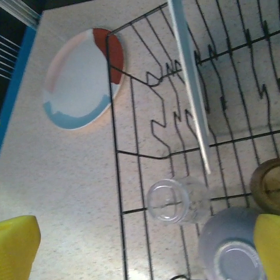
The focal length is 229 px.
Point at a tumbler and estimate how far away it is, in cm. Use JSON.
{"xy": [176, 201], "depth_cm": 28.0}
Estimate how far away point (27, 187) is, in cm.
57.2
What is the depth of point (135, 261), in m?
0.396
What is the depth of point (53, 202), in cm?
51.9
